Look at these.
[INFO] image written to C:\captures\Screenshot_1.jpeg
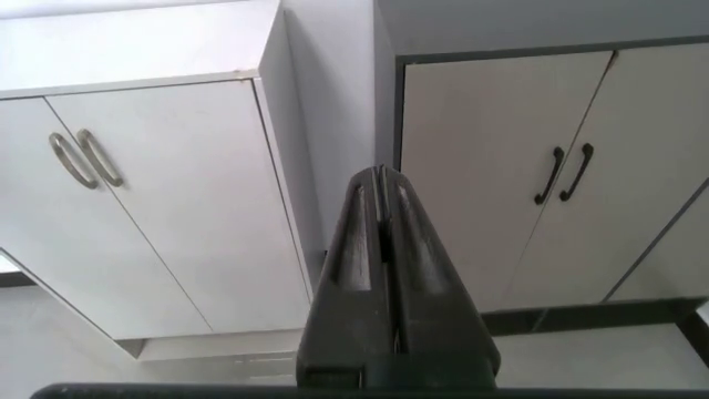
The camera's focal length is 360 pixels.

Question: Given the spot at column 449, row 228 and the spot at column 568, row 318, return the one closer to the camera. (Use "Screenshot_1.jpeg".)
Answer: spot at column 449, row 228

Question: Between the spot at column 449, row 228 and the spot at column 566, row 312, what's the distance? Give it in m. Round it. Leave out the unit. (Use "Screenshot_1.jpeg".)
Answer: 0.58

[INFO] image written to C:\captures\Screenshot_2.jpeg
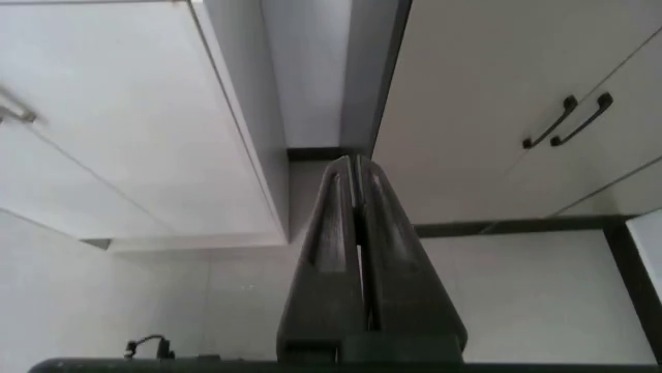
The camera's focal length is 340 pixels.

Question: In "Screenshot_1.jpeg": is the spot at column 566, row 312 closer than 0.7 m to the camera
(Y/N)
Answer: N

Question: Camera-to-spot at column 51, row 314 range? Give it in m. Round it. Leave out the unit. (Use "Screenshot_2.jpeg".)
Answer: 0.92

